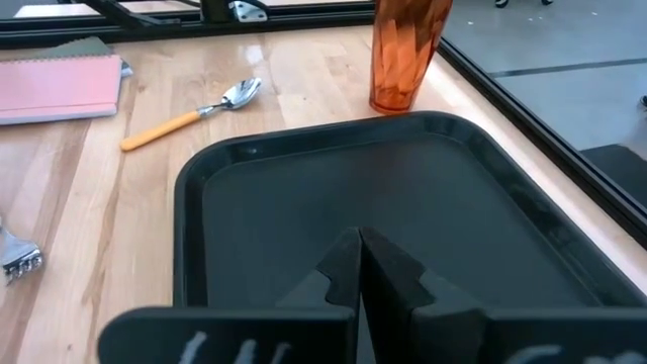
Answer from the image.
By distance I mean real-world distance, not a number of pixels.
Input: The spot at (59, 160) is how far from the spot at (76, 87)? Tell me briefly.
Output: Straight line: 12.5 cm.
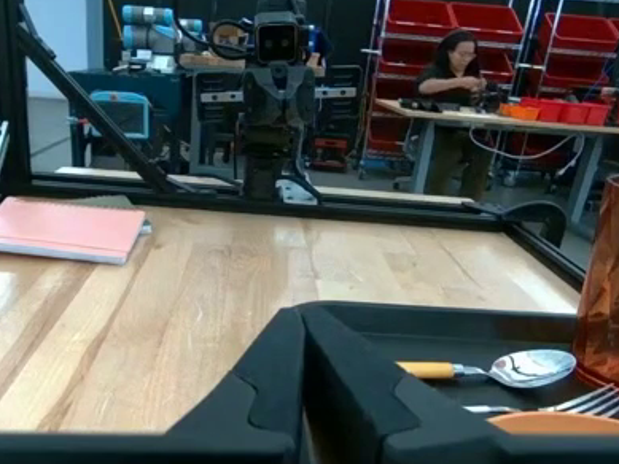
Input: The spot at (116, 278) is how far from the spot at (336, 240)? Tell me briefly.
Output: Straight line: 28.8 cm.
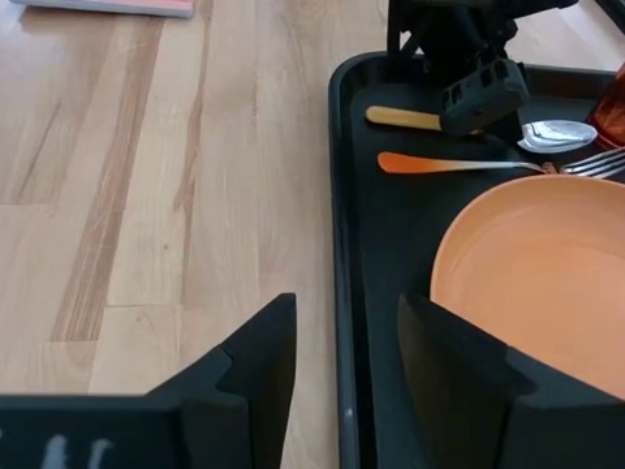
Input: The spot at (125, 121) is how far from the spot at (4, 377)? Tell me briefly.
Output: Straight line: 20.5 cm.
